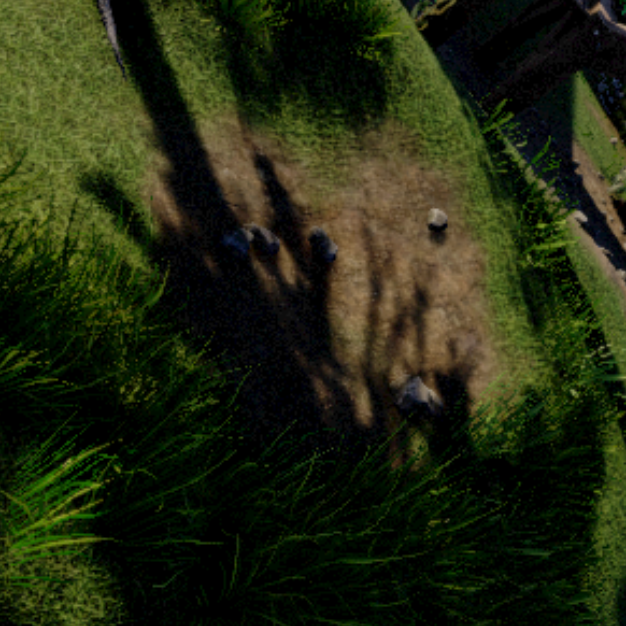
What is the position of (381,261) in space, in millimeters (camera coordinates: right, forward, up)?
(583, 5444, 426)

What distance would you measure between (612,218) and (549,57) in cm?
605

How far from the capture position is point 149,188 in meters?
4.37

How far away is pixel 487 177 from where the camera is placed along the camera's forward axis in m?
6.29

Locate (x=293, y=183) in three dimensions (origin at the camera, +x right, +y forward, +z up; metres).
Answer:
(-0.11, 5.31, 1.01)

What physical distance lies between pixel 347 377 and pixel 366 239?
1.35 metres

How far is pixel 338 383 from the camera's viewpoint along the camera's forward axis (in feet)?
14.8

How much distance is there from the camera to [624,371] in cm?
643

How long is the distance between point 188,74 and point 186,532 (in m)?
3.29

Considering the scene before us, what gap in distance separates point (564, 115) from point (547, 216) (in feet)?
30.0

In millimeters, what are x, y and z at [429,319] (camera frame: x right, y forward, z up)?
(949, 5367, -38)

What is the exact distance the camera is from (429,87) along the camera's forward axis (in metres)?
6.22

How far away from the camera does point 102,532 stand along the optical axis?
9.85ft

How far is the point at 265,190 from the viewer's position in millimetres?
5074

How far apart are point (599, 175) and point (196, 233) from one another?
472 inches

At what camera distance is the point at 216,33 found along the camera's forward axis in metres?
5.26

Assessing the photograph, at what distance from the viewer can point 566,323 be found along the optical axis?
6102 mm

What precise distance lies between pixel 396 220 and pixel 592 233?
3813mm
